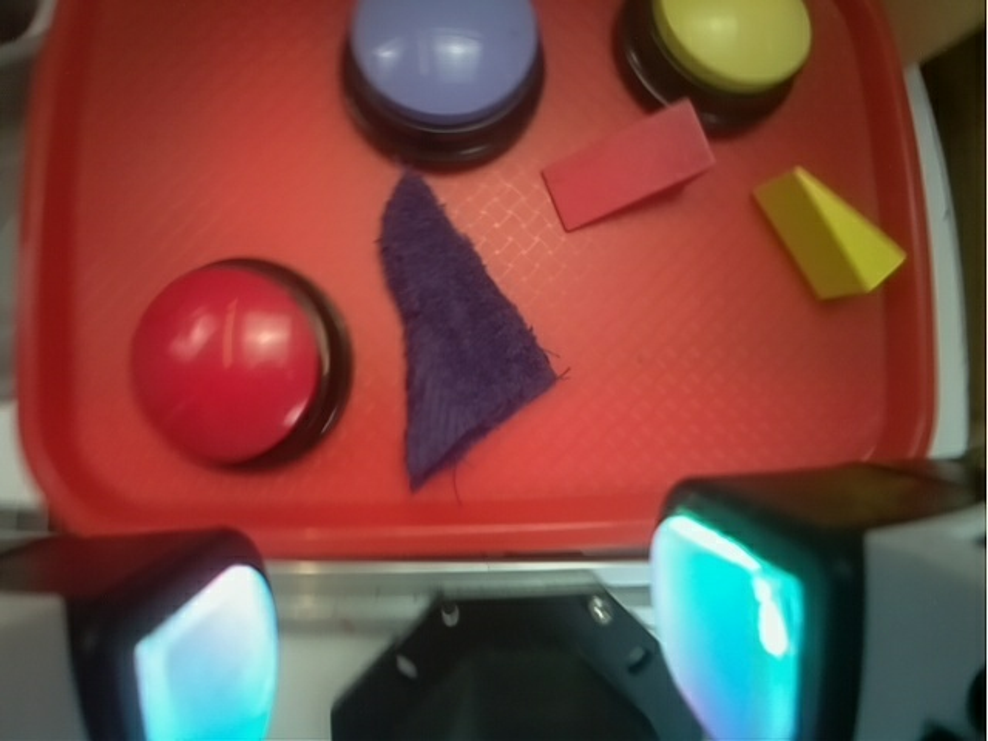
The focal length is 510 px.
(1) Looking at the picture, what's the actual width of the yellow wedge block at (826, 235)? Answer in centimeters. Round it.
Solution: approximately 3 centimeters
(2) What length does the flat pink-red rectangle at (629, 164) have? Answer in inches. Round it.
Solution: approximately 3 inches
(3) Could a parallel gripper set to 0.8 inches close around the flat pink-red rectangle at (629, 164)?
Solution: nope
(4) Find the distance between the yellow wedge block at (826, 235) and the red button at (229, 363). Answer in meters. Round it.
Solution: approximately 0.24 meters
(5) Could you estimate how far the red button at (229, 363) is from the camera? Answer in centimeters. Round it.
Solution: approximately 18 centimeters
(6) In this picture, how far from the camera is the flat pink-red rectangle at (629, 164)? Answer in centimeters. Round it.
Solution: approximately 21 centimeters
